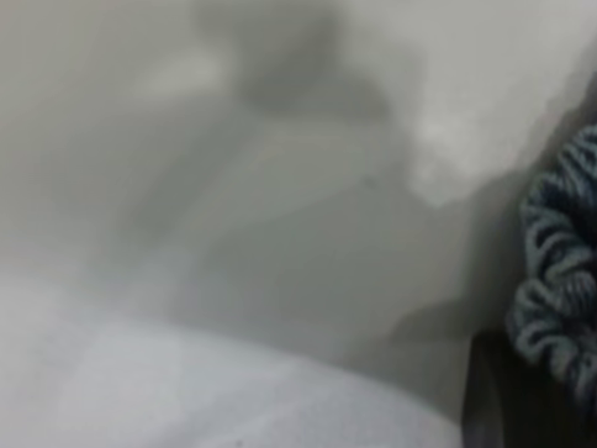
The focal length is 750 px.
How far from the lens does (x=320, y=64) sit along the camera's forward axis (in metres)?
0.111

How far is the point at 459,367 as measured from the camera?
5.69 inches

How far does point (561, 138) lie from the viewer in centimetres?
12.8

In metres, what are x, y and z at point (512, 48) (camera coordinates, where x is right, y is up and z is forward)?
(0.033, 0.027, 0.118)

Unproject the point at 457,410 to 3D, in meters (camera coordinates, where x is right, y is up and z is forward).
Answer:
(0.031, -0.036, 0.149)

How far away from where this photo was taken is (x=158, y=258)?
4.67 inches

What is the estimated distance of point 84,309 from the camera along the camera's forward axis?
0.120 m

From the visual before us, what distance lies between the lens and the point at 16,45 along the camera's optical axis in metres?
0.098

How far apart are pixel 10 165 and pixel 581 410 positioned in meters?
0.088

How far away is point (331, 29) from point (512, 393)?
57 millimetres

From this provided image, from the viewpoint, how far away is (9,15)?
0.317 feet

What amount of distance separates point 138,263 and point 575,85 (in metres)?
0.075

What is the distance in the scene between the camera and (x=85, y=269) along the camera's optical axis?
0.382 feet

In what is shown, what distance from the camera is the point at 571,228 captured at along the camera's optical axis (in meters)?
0.124

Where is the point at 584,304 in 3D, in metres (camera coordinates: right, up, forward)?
(0.044, -0.012, 0.119)

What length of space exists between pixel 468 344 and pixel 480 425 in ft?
0.087
